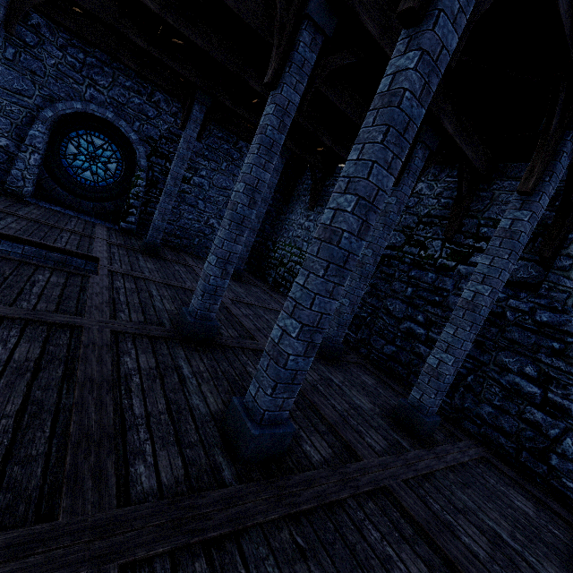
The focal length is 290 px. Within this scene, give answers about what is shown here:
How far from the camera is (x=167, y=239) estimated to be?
12.5 meters

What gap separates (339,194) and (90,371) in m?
3.14

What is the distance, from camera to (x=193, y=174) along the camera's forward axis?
12148 millimetres

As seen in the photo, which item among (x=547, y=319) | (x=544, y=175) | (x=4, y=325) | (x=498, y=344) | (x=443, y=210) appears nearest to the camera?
(x=4, y=325)

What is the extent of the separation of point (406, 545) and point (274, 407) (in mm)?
1684

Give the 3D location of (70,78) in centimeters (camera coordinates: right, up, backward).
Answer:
(-705, 678, -934)

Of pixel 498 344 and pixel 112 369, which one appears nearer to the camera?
pixel 112 369

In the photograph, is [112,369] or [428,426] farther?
[428,426]

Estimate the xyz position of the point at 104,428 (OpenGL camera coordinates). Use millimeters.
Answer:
(-1560, -1215, -2453)

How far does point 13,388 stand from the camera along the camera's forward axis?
251cm

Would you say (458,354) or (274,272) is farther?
(274,272)

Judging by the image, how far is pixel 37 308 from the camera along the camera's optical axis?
3.85 metres

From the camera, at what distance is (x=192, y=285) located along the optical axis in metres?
8.16

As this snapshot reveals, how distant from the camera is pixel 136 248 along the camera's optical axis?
947cm

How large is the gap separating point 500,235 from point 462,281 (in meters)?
2.78

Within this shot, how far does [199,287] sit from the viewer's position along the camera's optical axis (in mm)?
4762

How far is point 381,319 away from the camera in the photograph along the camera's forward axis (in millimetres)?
8156

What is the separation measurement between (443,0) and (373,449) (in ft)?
15.5

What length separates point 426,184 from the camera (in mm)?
8594

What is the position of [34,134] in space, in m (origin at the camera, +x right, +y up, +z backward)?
(-8.07, 4.86, -9.17)

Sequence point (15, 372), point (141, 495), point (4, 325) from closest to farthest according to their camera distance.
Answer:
1. point (141, 495)
2. point (15, 372)
3. point (4, 325)

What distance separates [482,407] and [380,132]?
19.2 feet

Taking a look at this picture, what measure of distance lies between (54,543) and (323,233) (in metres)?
2.75
